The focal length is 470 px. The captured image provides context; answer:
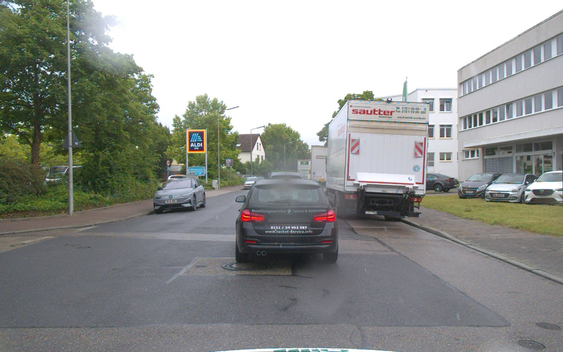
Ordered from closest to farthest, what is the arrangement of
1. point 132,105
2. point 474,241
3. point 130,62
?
point 474,241
point 130,62
point 132,105

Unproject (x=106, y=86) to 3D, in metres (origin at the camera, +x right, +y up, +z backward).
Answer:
(-8.39, 3.87, -22.07)

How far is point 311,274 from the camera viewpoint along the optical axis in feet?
24.2

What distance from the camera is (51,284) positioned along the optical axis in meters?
6.53

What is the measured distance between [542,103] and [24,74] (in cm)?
3558

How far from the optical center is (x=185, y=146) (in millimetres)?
59971

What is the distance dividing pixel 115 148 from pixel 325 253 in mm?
21457

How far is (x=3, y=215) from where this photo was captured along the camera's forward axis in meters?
16.3

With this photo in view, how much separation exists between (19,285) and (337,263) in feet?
15.5

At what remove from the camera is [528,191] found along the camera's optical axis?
793 inches

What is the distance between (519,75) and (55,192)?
36.6m

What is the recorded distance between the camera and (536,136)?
112 feet

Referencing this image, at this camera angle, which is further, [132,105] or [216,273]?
[132,105]

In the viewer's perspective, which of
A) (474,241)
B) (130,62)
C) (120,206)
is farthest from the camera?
(120,206)

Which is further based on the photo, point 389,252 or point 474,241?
point 474,241

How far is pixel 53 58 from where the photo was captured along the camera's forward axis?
18.8m

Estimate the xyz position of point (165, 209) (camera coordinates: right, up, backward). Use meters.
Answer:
(-5.44, -1.54, -21.44)

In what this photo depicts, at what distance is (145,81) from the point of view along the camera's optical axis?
3380 cm

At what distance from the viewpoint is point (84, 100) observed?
2003 cm

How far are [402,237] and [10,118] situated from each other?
1909cm

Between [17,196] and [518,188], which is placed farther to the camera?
[518,188]

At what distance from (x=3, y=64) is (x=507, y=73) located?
41.4 metres

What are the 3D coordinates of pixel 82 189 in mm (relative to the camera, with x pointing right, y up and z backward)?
(-10139, -774, -23612)
